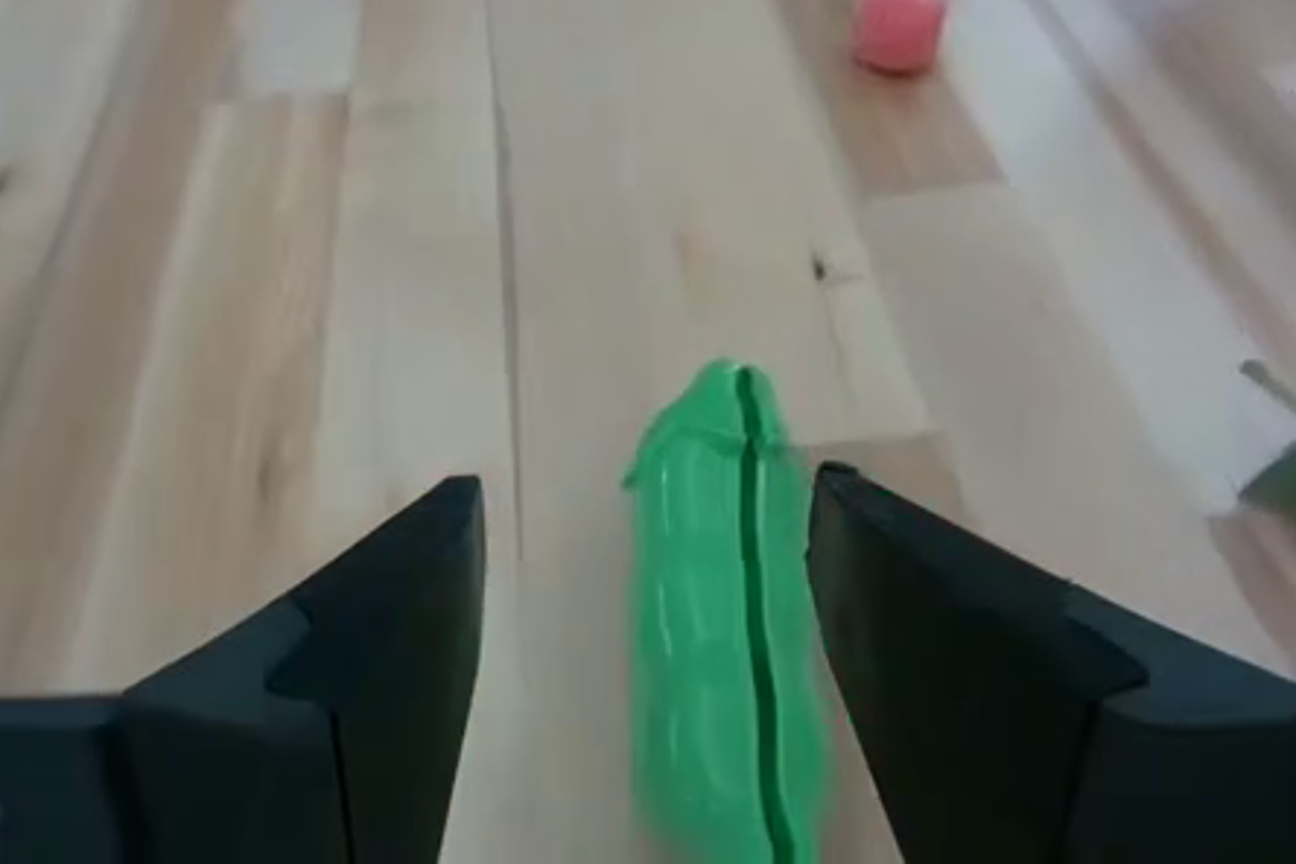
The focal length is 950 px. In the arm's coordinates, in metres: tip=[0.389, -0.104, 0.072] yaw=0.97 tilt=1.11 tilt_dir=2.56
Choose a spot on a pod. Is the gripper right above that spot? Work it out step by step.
Pod: at (716, 602)
Going straight down, the gripper lands at: (631, 699)
Error right in the image ≈ 0.015 m
Error up in the image ≈ 0.012 m
Image right, in the arm's axes = (cos(yaw), sin(yaw)) = (cos(0.97), sin(0.97)) = (0.565, 0.825)
Image up, in the arm's axes = (-sin(yaw), cos(yaw)) = (-0.825, 0.565)
Move = error right · image right + error up · image up = 0.015 · (0.565, 0.825) + 0.012 · (-0.825, 0.565) = (-0.001, 0.019) m
Goal = tip + move = (0.389, -0.104) + (-0.001, 0.019) = (0.388, -0.085) m
Distance to move = √((-0.001)² + 0.019²) = 0.019 m
Lined up (within 0.02 m)? 0.019 < 0.02, so yes
